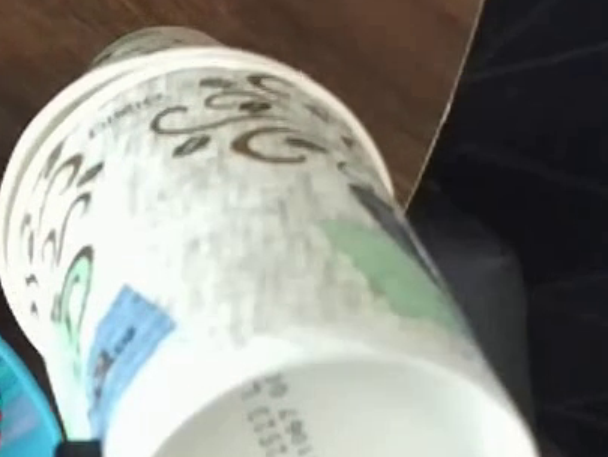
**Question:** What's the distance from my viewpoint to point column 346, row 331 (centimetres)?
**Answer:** 14.5

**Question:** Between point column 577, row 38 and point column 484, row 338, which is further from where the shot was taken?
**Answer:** point column 577, row 38

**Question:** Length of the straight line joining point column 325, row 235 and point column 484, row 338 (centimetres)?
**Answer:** 105.1

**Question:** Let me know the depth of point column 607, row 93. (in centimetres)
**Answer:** 151.3

